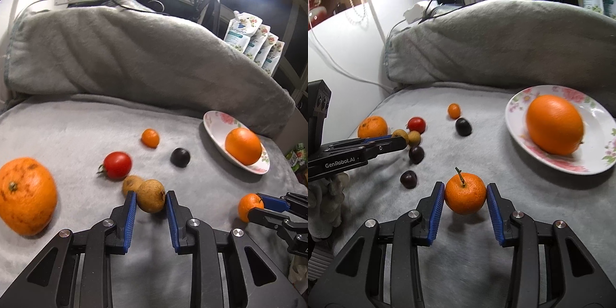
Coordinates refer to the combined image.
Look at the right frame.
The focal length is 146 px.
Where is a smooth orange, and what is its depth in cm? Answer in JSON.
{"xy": [555, 124], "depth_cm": 12.3}
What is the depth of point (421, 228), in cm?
7.0
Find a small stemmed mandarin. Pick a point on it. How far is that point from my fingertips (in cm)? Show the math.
Where the fingertips would meet: pixel (465, 189), depth: about 12.9 cm
Small stemmed mandarin: pixel (465, 193), depth: about 11.0 cm
Ahead = object depth - fingertip depth = 11.0 - 12.9 = -1.9 cm
Right of the fingertips: about 0.0 cm
Down from the fingertips: about -0.3 cm
Total distance = sqrt(ahead^2 + right^2 + down^2) = sqrt((-1.9)^2 + 0.0^2 + (-0.3)^2) = 1.9 cm
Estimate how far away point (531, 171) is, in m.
0.156
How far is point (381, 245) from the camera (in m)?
0.061
